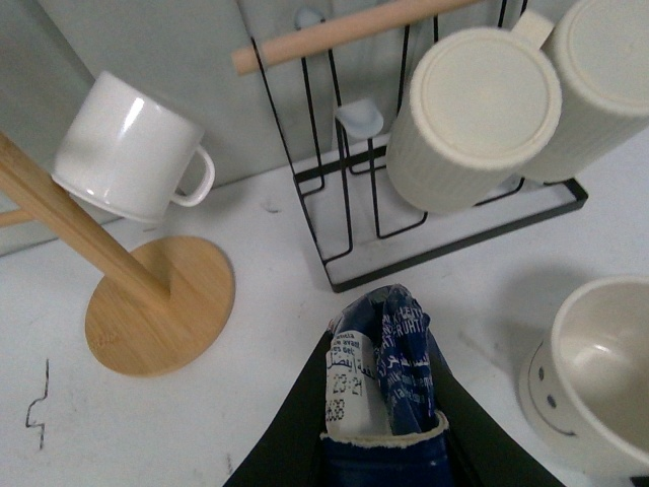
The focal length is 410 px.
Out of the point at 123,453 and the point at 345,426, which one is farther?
the point at 123,453

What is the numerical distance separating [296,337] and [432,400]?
0.806 ft

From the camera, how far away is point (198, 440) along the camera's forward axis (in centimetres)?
28.1

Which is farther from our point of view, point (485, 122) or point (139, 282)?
point (139, 282)

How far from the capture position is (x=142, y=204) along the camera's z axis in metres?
0.238

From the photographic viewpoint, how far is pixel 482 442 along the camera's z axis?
0.211ft

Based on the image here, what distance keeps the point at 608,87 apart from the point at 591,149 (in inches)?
1.77

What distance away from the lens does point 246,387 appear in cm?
29.6

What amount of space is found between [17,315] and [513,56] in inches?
17.04

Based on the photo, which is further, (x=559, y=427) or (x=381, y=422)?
(x=559, y=427)

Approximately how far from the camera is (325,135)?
36.5 cm

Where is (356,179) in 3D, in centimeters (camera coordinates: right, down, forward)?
(3.0, -6.7, 38.3)

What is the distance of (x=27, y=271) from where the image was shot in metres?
0.387

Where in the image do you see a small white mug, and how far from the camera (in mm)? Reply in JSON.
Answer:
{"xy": [127, 147], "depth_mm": 222}

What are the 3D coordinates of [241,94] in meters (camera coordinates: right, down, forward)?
(-0.062, -0.117, 0.304)

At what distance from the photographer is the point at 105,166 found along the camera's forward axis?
0.221m

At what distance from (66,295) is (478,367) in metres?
0.354

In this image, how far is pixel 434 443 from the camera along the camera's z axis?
0.061 m
